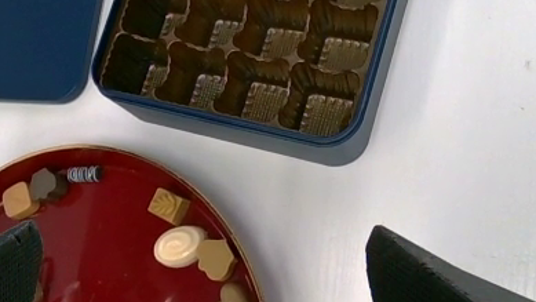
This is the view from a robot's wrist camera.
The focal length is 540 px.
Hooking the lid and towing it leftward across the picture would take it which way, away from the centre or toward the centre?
Away from the centre.

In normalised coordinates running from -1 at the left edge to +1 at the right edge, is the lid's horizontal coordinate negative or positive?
Negative.

